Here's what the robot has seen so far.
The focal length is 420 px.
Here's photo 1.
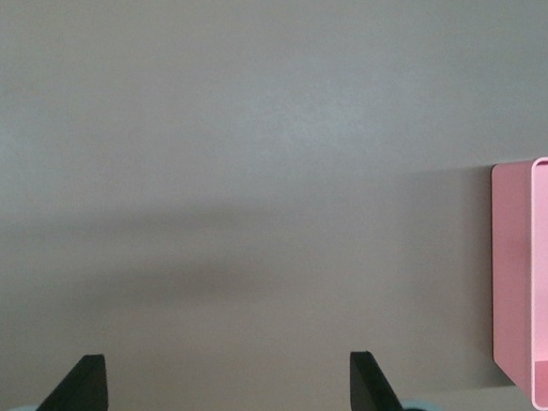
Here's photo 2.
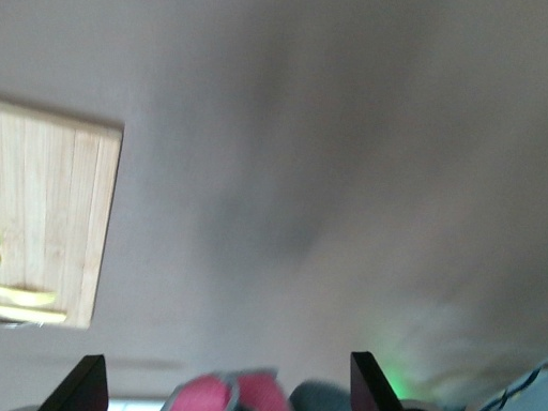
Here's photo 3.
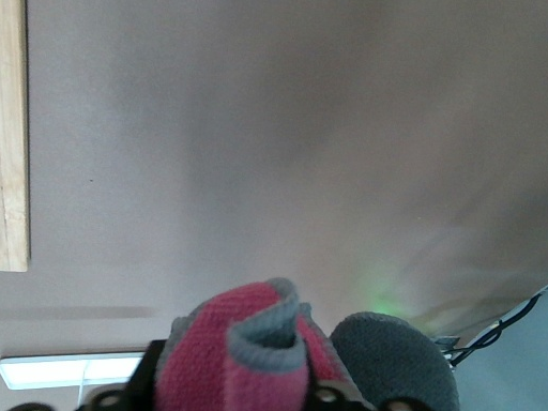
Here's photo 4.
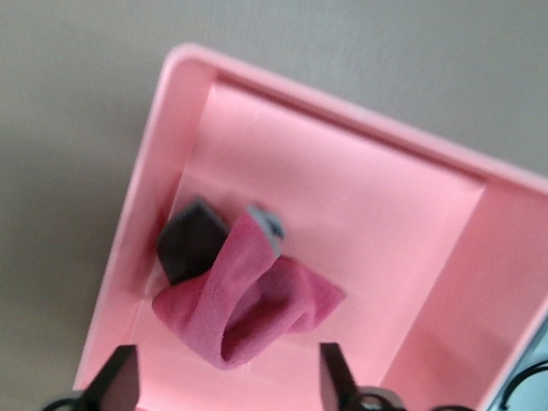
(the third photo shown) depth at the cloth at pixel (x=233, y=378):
0.109m.
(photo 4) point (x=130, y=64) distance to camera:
0.298m.
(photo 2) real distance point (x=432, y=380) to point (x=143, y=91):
0.783m.
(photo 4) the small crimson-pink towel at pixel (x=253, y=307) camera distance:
0.289m.
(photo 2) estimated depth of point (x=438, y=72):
0.394m.
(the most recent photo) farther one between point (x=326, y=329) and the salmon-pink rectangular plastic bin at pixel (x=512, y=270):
Point (x=326, y=329).
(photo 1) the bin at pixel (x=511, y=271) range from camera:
0.565m.
